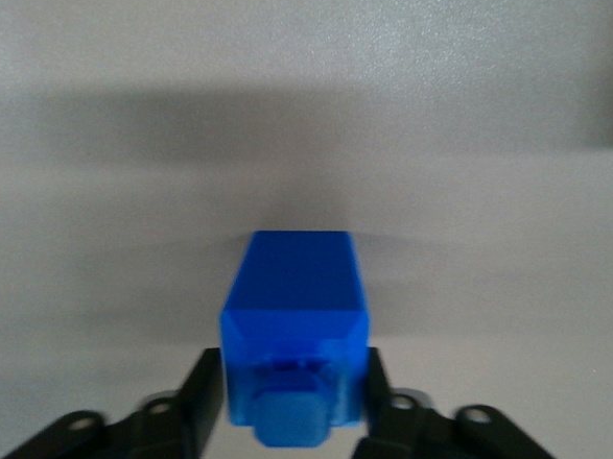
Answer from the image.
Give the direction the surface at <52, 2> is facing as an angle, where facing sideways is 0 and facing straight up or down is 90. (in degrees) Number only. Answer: 90
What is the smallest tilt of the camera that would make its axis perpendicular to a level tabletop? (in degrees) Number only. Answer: 20
